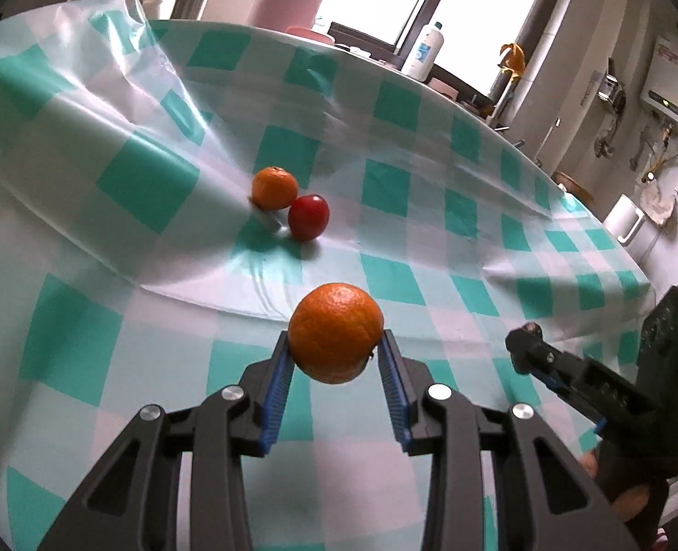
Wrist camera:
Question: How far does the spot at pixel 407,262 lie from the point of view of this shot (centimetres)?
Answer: 28.6

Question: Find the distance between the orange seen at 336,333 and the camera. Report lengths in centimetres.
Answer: 9.9

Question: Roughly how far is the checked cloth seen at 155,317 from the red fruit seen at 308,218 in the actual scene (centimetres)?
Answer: 14.3

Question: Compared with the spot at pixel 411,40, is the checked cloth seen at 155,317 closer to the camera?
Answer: Yes

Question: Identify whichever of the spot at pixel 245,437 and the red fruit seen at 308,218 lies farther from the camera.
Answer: red fruit seen at 308,218

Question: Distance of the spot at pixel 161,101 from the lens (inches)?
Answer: 6.6

